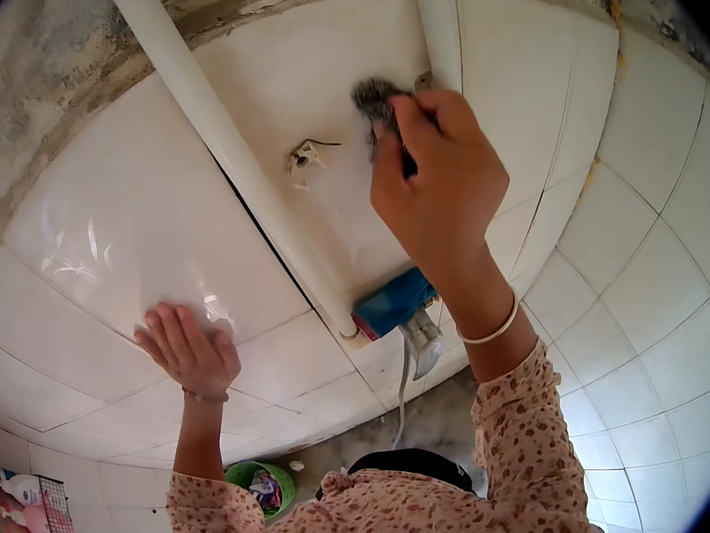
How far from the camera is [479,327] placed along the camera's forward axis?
0.219m

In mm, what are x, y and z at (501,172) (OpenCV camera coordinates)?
(96, -61, 162)

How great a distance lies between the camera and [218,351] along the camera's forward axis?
0.290 m

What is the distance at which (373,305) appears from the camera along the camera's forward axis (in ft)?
1.156

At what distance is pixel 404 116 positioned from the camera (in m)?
0.156

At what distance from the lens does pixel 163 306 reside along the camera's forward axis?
0.736 ft

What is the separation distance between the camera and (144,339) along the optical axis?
0.238 metres

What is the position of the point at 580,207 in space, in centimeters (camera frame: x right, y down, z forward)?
(52.0, -13.6, 49.3)

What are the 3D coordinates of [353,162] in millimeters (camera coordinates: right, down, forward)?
(0, -82, 216)

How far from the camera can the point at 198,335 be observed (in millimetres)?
259

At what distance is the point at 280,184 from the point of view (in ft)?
0.642

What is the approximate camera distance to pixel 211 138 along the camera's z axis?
0.454 ft
